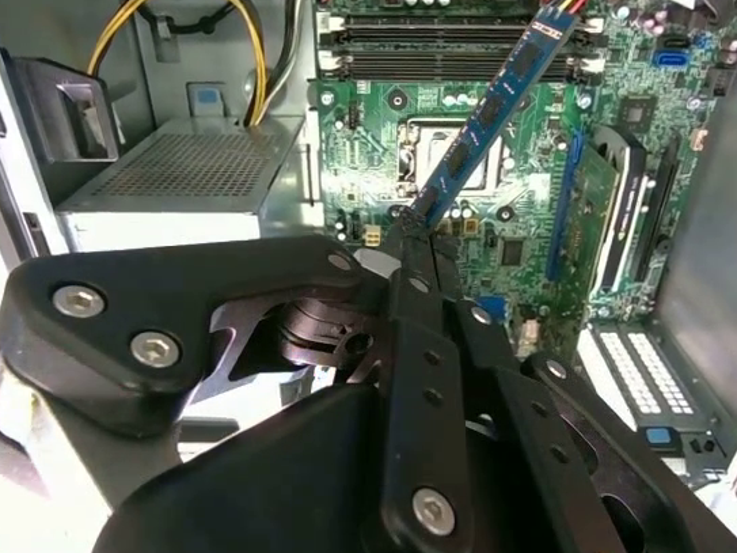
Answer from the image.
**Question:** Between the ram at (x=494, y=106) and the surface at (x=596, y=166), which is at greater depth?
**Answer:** The surface at (x=596, y=166) is further away.

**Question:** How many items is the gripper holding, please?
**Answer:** Just one.

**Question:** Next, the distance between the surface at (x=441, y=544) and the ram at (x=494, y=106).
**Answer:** Roughly 141 millimeters in a straight line.

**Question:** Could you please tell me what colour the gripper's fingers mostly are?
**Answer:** The gripper's fingers are mostly black.

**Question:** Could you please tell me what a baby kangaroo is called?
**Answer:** A joey.

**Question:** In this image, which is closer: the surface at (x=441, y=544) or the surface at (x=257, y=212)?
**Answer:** The surface at (x=441, y=544), by the look of it.

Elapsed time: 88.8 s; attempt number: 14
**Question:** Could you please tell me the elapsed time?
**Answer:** 88.8 s

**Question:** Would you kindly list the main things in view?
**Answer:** In view are a gripper, a memory module, a green motherboard, a metal box with a perforated panel, and some cables inside a computer case.

